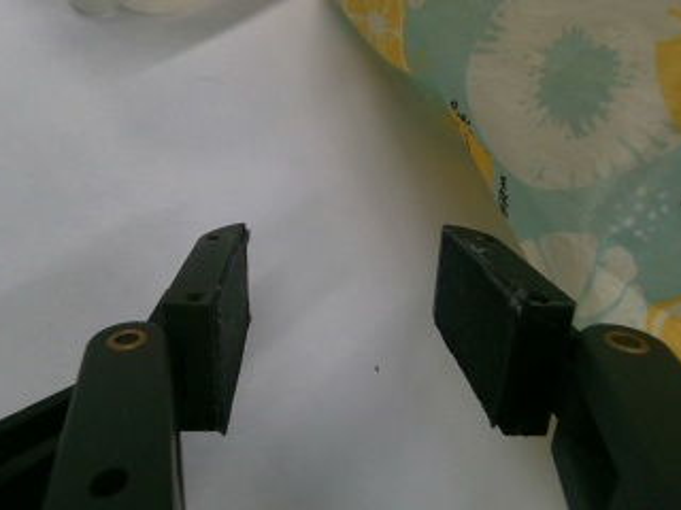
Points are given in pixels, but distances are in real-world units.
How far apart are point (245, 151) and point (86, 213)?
0.053 m

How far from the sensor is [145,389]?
0.058m

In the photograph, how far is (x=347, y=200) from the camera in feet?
0.520

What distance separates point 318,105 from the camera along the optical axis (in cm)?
16.7

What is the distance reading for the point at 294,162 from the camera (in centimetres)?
15.6

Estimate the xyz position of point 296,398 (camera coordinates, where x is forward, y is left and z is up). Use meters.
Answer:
(0.131, 0.013, -0.041)

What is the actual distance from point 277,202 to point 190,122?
0.129ft

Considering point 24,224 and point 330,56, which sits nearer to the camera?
point 24,224

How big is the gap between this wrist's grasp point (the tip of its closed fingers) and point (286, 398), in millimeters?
45

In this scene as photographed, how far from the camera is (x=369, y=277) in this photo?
15.2 centimetres

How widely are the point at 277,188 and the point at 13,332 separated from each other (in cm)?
8.6

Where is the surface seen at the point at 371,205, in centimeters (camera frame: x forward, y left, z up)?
(16.1, -1.0, 1.7)

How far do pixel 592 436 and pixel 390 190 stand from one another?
0.109m

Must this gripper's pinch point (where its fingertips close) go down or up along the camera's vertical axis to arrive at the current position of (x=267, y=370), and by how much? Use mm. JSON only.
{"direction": "down", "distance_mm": 31}

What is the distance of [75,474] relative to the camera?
0.046 m

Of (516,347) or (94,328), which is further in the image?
(94,328)

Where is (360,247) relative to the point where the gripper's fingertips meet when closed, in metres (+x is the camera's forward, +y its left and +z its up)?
(0.042, -0.007, 0.005)

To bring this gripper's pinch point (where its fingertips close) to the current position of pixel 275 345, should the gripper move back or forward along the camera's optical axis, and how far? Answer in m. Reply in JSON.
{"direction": "forward", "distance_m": 0.022}

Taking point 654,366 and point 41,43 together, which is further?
point 41,43

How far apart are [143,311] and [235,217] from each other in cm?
4.0

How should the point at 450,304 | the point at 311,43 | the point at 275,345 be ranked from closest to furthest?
1. the point at 450,304
2. the point at 275,345
3. the point at 311,43

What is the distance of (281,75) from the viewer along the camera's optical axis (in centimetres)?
16.6

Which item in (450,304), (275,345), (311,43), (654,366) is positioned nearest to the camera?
(654,366)

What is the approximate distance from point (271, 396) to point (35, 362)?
6.2cm

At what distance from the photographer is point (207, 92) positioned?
0.503 ft

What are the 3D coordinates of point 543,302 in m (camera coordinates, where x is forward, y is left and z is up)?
(0.077, -0.032, -0.008)

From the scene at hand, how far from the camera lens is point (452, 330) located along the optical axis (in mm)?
101
